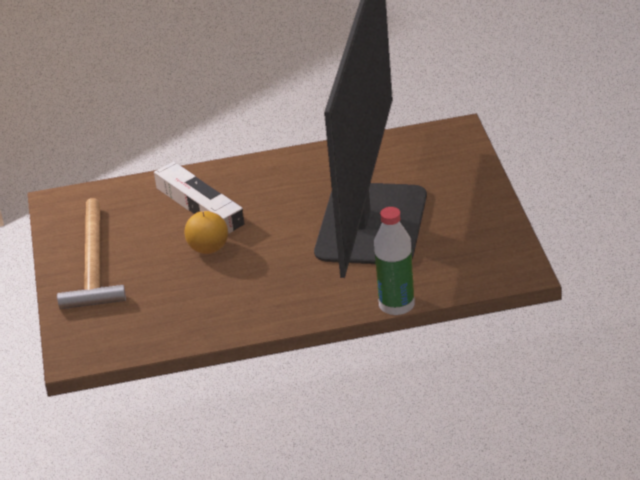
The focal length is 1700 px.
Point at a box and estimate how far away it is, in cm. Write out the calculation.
Location: (197, 195)
Edge pixels: (190, 211), (208, 185)
Apparent size = √((208 − 190)² + (211 − 185)²) = 32 px
Actual size ≈ 5.7 cm
Distance = focal length × actual size ÷ apparent size = 1700 × 5.7 ÷ 32 = 302.8 cm
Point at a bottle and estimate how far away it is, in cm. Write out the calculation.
Location: (394, 264)
Edge pixels: (376, 262), (411, 259)
Apparent size = √((411 − 376)² + (262 − 259)²) = 35 px
Actual size ≈ 5.5 cm
Distance = focal length × actual size ÷ apparent size = 1700 × 5.5 ÷ 35 = 267.1 cm
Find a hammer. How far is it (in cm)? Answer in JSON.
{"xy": [92, 268], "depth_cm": 286.2}
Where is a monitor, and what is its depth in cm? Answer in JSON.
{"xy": [359, 147], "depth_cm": 275.4}
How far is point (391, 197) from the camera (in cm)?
297.6
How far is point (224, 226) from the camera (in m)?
2.88
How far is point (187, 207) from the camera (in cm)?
300.9
